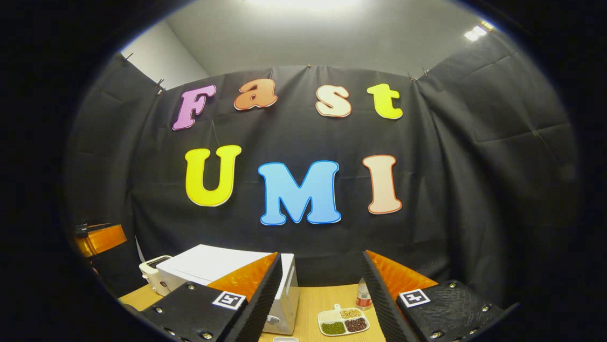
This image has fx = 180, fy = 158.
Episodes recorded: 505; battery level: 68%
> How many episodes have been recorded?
505 episodes
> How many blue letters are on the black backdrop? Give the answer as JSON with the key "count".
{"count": 1}
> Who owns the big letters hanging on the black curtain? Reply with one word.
Unknown
> Less than 0.2 m between the lens and the small bottle located at x=362, y=293? Write 1 for yes and 0 for no.
0
> Is the point at x=395, y=172 nearer than 0.4 m to the camera or not? Write 1 for yes and 0 for no.
0
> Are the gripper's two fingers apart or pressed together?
Apart, with a gap between them
> Guess how far the microwave located at x=215, y=265 is from the lens. [m] Roughly is fine.
About 0.42 m from the camera.
